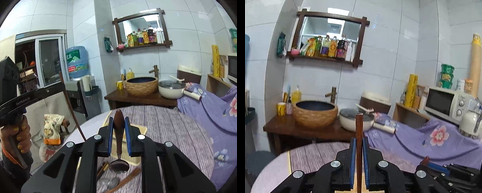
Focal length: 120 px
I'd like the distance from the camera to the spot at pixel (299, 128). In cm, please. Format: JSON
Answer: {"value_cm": 79}
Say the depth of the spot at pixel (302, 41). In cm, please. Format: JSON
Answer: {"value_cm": 106}
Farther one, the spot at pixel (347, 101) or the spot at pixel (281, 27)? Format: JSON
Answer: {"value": "spot at pixel (347, 101)"}
